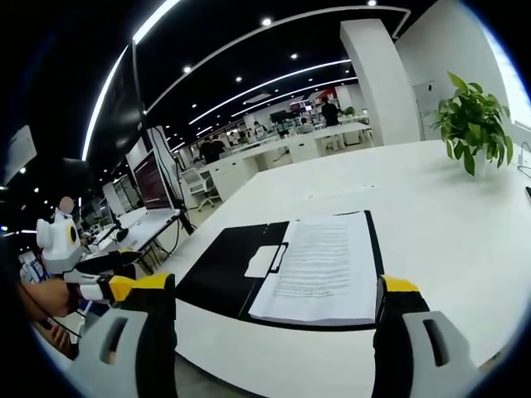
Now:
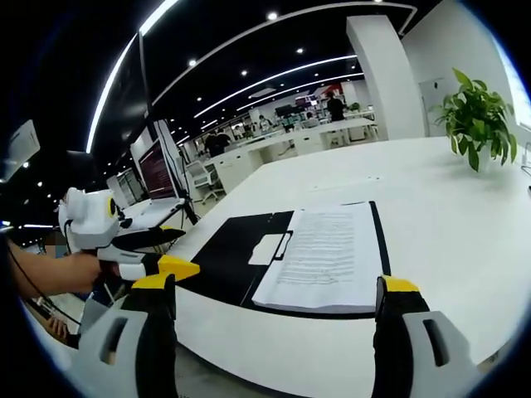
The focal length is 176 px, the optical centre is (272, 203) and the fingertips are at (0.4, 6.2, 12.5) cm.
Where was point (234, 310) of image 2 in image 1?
[231, 322]
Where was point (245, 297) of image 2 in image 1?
[241, 310]
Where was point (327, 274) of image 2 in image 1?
[323, 287]
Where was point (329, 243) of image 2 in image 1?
[325, 255]
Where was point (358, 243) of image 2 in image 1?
[354, 255]
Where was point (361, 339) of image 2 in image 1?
[358, 349]
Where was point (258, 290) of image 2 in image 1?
[255, 303]
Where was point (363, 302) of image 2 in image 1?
[359, 315]
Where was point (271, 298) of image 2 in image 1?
[268, 311]
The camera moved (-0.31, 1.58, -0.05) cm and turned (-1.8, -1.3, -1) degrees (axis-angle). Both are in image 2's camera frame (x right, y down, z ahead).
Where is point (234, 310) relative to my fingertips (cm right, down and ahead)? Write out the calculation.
In image 1: (231, 322)
Lens distortion: too large to triangulate
Depth by eye ≈ 27.0 cm
Right of the camera ≈ -6.8 cm
Down from the camera ≈ 19.3 cm
From the fingertips = (right, down, depth) - fingertips = (-6.8, 19.3, 27.0) - (0.4, 6.2, 12.5) = (-7.2, 13.1, 14.5) cm
Between the fingers? no
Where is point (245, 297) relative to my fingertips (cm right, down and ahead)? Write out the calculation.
In image 1: (241, 310)
Lens distortion: too large to triangulate
Depth by eye ≈ 29.3 cm
Right of the camera ≈ -5.1 cm
Down from the camera ≈ 17.5 cm
From the fingertips = (right, down, depth) - fingertips = (-5.1, 17.5, 29.3) - (0.4, 6.2, 12.5) = (-5.5, 11.3, 16.8) cm
Between the fingers? no
